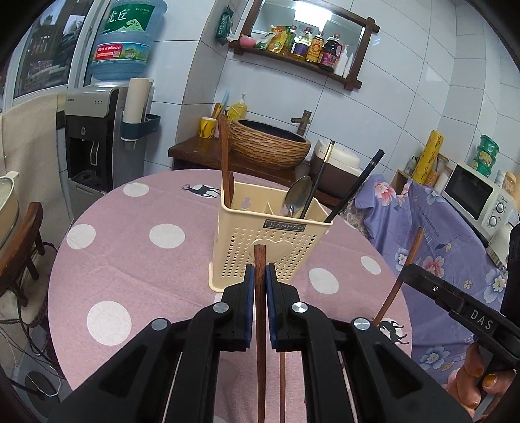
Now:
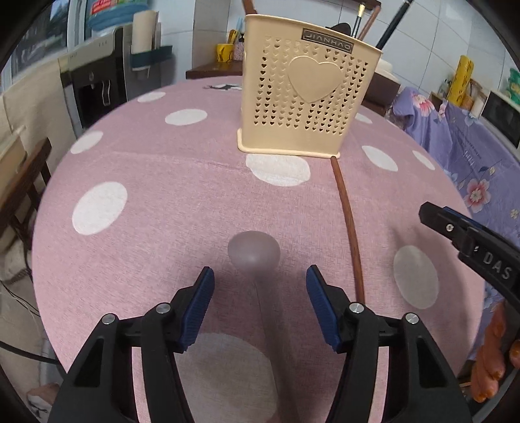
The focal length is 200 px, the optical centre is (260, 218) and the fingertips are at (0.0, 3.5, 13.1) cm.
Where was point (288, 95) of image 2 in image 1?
[248, 261]
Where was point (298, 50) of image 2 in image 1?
[259, 235]
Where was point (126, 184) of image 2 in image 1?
[128, 309]
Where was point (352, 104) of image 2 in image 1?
[298, 262]
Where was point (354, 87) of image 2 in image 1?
[301, 252]
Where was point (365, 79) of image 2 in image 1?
[312, 245]
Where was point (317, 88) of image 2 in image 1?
[271, 256]
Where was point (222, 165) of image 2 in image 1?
[198, 304]
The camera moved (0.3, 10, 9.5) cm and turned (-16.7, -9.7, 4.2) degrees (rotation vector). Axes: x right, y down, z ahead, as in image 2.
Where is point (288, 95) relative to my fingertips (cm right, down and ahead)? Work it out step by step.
Same point in image 1: (248, 261)
Lens distortion: too large to triangulate
Estimated depth ≈ 16.8 cm
Right of the camera ≈ 2.7 cm
Down from the camera ≈ -12.1 cm
From the fingertips = (right, down, depth) − fingertips = (2.7, -12.1, 16.8) − (0.0, 3.5, 13.1) = (2.7, -15.6, 3.7) cm
Would closing now pinch that exact spot? no
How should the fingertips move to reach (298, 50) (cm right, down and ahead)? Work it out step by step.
Same point in image 1: (259, 235)
Lens distortion: too large to triangulate
Estimated depth ≈ 12.9 cm
Right of the camera ≈ 3.4 cm
Down from the camera ≈ -15.1 cm
From the fingertips = (right, down, depth) − fingertips = (3.4, -15.1, 12.9) − (0.0, 3.5, 13.1) = (3.4, -18.6, -0.2) cm
Would closing now pinch that exact spot? no
